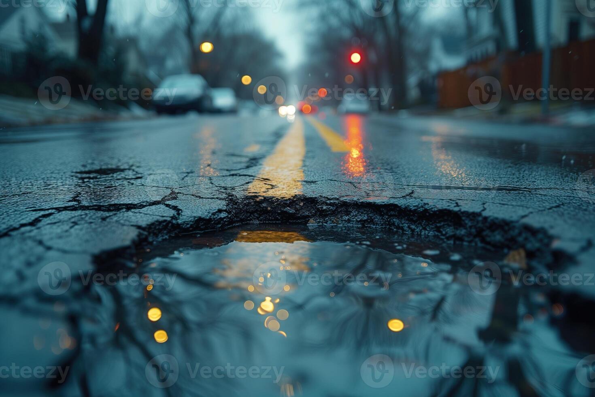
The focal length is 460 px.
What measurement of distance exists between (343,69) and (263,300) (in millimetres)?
57487

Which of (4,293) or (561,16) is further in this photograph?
(561,16)

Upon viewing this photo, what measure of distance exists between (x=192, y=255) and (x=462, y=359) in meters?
1.11

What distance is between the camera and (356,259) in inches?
70.9

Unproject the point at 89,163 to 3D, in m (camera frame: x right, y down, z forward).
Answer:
(-1.83, -0.31, 4.00)

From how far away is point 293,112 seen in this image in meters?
42.9

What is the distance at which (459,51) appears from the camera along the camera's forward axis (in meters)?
48.7

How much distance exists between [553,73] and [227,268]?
595 inches

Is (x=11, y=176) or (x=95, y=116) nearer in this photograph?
(x=11, y=176)

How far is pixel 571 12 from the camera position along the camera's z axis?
21.5 m

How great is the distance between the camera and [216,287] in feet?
5.08

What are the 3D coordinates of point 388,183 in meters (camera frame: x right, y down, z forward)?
(0.59, -0.10, 2.94)

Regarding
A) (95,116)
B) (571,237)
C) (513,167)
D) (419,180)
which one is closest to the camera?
(571,237)

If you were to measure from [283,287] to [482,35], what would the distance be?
33.6 meters

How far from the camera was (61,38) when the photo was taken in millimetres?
41500

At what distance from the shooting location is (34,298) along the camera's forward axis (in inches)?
54.1

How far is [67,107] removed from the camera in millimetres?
11883

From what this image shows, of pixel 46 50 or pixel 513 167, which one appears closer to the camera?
pixel 513 167

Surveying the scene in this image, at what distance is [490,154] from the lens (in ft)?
14.7

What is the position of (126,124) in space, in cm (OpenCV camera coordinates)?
(-419, -182, 1116)

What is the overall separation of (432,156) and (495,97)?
1565 centimetres

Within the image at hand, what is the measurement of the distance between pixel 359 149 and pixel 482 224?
3086 millimetres

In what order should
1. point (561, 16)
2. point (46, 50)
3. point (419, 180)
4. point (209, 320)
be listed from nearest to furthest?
point (209, 320)
point (419, 180)
point (46, 50)
point (561, 16)
